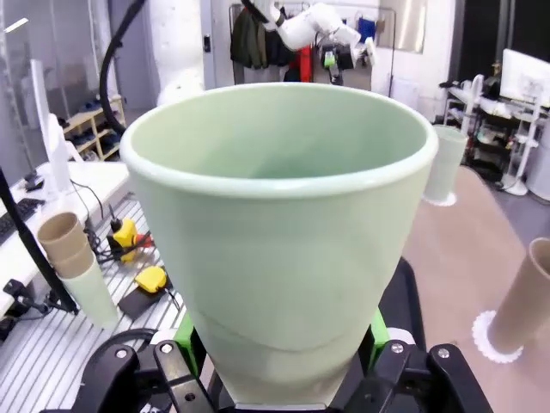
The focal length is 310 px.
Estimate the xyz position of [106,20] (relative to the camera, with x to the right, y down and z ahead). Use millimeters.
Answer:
(-2372, -2726, 3255)

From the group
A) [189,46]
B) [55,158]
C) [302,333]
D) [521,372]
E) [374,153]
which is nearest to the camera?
[302,333]

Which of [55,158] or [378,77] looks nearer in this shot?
[55,158]

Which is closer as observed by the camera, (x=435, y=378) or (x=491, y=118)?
(x=435, y=378)

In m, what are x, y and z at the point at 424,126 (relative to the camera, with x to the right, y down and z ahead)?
(0.037, -0.022, 0.070)

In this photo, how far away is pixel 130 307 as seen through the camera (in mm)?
595

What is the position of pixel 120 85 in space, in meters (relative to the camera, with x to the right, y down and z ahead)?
(-2.332, -1.940, 3.950)

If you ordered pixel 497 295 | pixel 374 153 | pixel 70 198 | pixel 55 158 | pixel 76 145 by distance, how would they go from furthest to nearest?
pixel 76 145 > pixel 70 198 > pixel 55 158 > pixel 497 295 > pixel 374 153

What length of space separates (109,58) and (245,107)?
65.0 cm

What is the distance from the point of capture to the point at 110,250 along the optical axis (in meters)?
0.694

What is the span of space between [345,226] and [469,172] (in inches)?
35.93

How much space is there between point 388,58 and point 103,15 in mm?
3798

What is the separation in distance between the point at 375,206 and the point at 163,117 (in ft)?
0.222

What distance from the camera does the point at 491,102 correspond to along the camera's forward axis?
2.157 m

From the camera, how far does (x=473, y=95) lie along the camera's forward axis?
7.424 ft

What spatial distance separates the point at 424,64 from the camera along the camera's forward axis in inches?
131.07

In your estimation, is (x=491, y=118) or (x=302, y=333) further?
(x=491, y=118)

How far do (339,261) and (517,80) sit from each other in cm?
306.1

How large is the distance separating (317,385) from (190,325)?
5.3 cm

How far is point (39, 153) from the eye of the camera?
2256 millimetres

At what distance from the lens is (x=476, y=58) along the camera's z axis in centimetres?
321.6

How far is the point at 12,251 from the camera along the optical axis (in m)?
0.664

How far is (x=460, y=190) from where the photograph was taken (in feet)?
2.278
